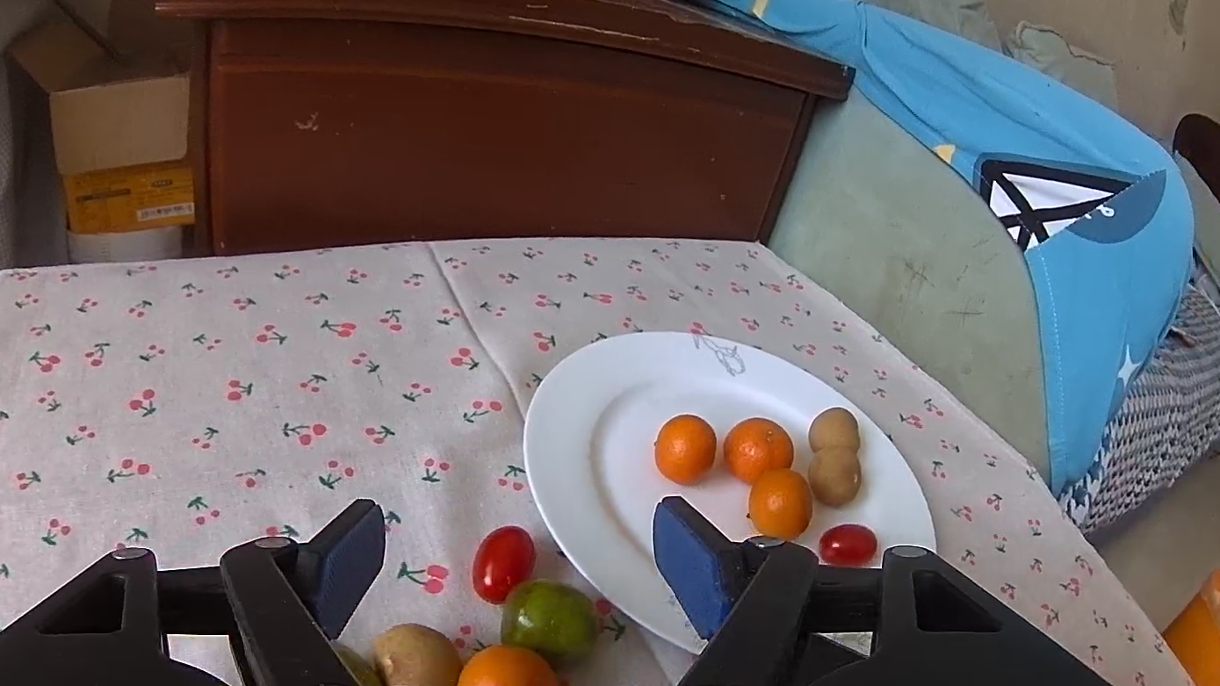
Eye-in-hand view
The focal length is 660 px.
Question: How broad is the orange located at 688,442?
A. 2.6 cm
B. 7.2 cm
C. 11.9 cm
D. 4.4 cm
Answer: A. 2.6 cm

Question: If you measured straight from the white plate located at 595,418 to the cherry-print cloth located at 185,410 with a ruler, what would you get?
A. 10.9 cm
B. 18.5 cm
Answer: B. 18.5 cm

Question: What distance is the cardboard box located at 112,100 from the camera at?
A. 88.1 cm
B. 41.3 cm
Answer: B. 41.3 cm

